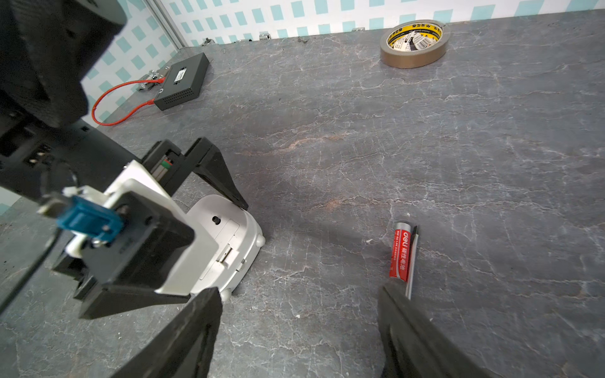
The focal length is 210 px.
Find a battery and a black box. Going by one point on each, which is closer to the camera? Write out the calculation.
Battery: pixel (400, 256), depth ≈ 18.7 cm
Black box: pixel (181, 88), depth ≈ 47.9 cm
Comparison: 18.7 < 47.9
Answer: battery
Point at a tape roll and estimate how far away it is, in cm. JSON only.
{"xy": [395, 42], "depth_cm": 36.3}
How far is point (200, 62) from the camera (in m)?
0.536
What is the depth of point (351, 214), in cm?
23.3
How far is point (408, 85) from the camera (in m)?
0.318
